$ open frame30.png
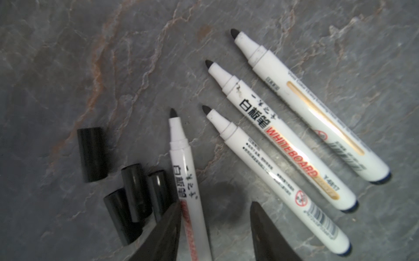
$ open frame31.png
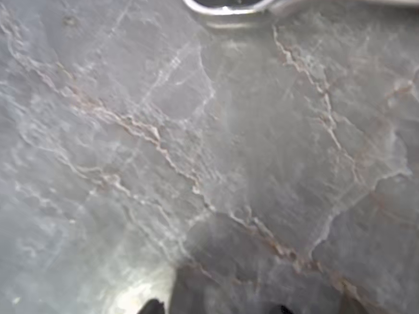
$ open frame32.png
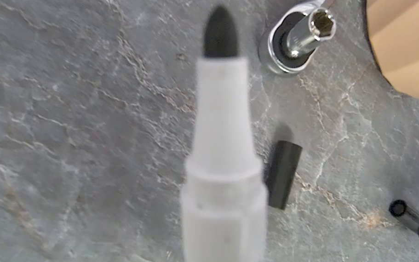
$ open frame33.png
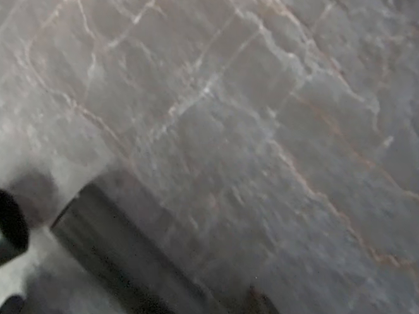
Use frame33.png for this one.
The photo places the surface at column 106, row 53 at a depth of 92 millimetres.
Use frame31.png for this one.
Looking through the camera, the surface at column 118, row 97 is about 113 millimetres away.
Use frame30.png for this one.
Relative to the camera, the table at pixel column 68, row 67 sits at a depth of 106 millimetres.
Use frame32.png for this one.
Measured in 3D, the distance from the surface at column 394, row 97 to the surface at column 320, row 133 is 75 millimetres.
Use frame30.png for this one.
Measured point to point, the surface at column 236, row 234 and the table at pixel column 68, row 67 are 167 millimetres apart.
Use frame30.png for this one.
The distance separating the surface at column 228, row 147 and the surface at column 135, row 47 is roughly 92 millimetres.
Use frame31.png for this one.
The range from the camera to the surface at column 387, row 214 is 94 millimetres.
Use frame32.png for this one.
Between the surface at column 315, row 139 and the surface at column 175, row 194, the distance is 93 millimetres.
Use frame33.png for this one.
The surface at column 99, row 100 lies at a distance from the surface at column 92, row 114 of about 3 millimetres.
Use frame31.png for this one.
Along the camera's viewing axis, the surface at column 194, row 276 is 107 millimetres out.
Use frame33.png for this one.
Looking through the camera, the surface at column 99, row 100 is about 94 millimetres away.
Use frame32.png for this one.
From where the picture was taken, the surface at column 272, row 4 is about 174 millimetres away.
